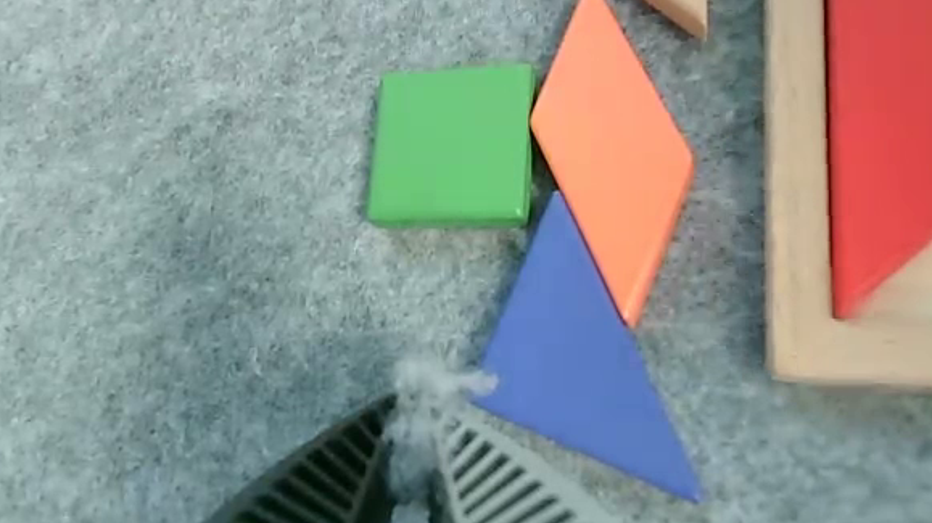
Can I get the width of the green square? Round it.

approximately 4 centimetres

